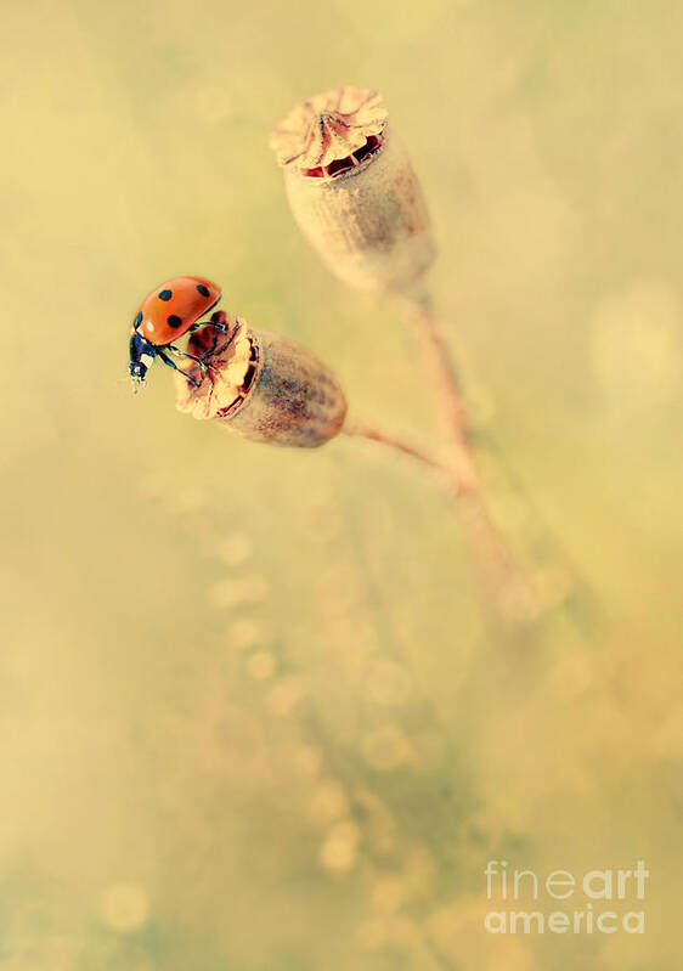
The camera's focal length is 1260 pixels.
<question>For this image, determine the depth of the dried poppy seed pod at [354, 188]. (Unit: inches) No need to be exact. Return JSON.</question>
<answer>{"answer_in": 3}</answer>
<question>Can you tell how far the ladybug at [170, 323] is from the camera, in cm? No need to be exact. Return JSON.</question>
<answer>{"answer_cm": 8}</answer>
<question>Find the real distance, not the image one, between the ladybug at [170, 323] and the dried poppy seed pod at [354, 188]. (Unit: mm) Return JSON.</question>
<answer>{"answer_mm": 14}</answer>
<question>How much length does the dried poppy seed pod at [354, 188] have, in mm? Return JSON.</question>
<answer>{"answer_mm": 13}</answer>
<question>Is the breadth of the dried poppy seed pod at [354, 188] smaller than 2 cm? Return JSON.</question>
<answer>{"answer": true}</answer>
